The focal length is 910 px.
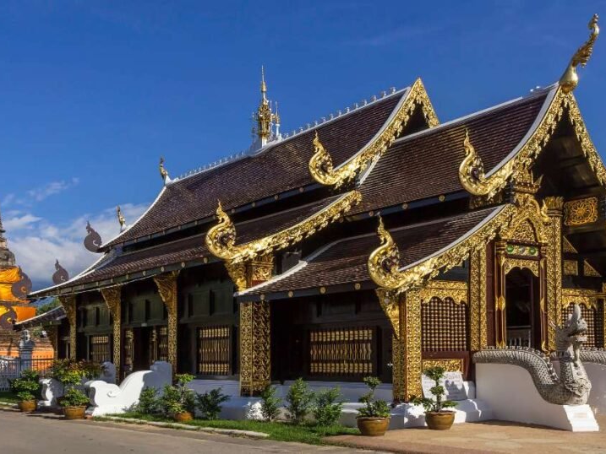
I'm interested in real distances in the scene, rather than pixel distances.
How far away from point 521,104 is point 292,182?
510 centimetres

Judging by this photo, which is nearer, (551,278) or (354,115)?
(551,278)

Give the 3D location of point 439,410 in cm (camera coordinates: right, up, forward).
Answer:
(209, -281, 1393)

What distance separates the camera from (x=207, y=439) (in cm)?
1392

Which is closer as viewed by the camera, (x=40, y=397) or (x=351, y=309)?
(x=351, y=309)

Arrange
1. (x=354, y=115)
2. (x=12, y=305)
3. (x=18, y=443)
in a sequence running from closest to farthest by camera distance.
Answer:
(x=18, y=443) → (x=354, y=115) → (x=12, y=305)

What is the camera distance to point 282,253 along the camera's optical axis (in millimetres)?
17976

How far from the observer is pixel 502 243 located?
52.9 feet

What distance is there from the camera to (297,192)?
1869 cm

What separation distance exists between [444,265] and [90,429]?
6.63 m

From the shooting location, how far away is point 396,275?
13.8 metres

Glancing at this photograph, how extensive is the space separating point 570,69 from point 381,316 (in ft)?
17.9

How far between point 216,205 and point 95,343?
614 centimetres

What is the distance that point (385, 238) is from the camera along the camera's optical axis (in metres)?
13.9

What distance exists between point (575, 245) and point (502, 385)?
447 cm

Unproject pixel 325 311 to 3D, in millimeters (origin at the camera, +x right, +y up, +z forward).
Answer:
(417, -1552, 16714)

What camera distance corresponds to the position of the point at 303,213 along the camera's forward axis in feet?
59.1

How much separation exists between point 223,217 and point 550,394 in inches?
258

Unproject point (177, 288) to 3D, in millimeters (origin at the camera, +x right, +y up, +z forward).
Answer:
(-2761, -1344, 20104)

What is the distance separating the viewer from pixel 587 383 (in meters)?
13.6

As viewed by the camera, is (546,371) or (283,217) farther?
(283,217)

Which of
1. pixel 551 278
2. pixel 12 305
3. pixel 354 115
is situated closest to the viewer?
pixel 551 278

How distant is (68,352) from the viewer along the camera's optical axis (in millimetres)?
27479
